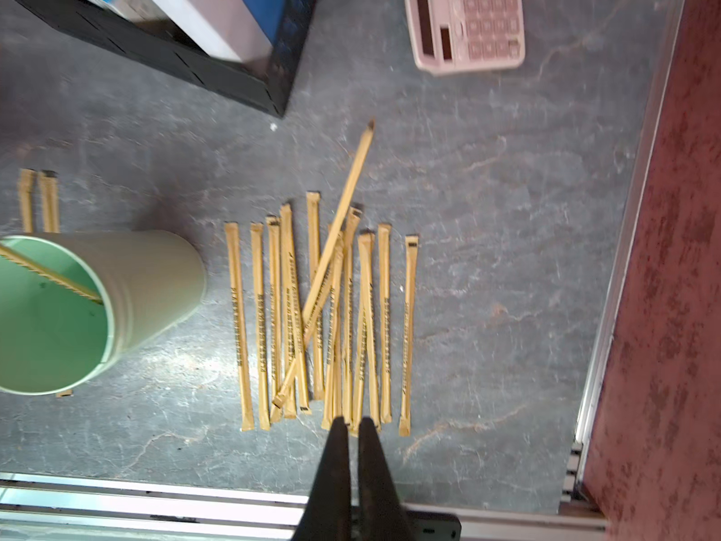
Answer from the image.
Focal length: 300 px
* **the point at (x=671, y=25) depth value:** 37.5 centimetres
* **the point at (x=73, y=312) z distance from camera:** 28.6 centimetres
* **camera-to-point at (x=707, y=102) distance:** 38.1 centimetres
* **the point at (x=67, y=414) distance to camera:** 36.5 centimetres
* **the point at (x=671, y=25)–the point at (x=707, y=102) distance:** 9.9 centimetres
